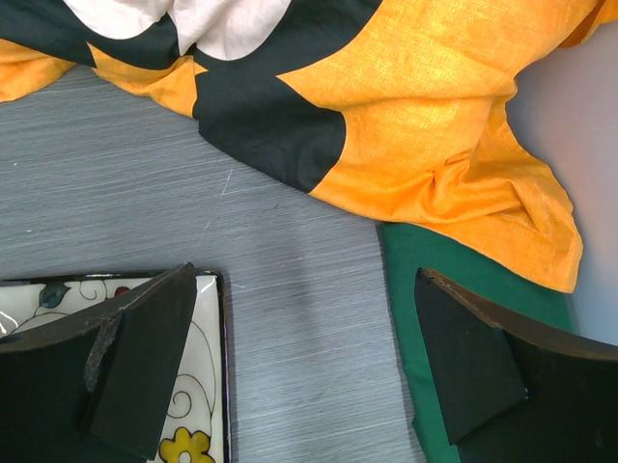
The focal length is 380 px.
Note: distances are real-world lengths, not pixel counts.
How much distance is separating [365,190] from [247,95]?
4.87 inches

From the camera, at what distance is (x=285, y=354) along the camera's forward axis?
1.069ft

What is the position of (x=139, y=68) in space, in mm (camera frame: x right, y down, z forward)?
(-140, -133, 307)

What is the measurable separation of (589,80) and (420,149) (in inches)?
5.65

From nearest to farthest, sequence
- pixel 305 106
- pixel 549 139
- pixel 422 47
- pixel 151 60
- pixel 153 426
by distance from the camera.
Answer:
pixel 153 426, pixel 422 47, pixel 305 106, pixel 151 60, pixel 549 139

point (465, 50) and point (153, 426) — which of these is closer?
point (153, 426)

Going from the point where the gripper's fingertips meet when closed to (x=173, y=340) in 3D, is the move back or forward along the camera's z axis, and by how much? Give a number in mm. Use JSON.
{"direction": "back", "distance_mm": 24}

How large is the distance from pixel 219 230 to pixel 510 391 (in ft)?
0.958

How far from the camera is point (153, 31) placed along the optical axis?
291 millimetres

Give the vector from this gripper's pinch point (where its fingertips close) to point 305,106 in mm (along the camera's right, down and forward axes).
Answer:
(-1, -110, 130)

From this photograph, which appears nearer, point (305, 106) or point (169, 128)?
point (305, 106)

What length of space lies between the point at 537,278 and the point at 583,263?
5.7 cm

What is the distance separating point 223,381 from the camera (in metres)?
0.302

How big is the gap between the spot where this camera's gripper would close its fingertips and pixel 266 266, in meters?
0.192

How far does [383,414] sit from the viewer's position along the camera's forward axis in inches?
12.69

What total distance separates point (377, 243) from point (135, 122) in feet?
0.825

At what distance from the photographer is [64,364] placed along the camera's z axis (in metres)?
0.071

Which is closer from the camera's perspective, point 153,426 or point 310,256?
point 153,426

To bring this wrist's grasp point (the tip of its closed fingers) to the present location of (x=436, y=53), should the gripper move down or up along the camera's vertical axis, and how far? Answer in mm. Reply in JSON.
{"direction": "up", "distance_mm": 128}

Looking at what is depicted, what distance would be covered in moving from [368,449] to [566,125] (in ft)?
1.060

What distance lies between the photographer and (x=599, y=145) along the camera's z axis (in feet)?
0.974

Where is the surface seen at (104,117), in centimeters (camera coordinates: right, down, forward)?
(-19.3, -10.7, 35.1)

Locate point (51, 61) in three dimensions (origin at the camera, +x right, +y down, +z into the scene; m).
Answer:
(-0.235, -0.154, 0.340)

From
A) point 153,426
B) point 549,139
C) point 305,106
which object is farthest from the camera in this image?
point 549,139

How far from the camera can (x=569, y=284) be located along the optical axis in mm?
313

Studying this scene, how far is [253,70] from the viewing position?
281 millimetres

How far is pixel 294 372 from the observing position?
32.4 centimetres
